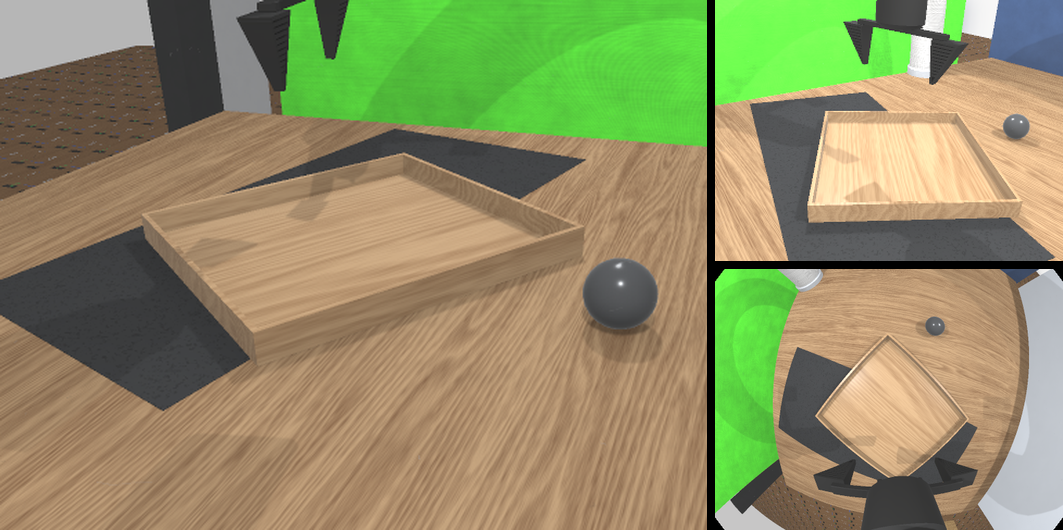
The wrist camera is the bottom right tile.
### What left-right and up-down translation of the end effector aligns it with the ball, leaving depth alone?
Right: 0.082 m, up: 0.214 m

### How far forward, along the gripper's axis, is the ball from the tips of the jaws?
0.091 m

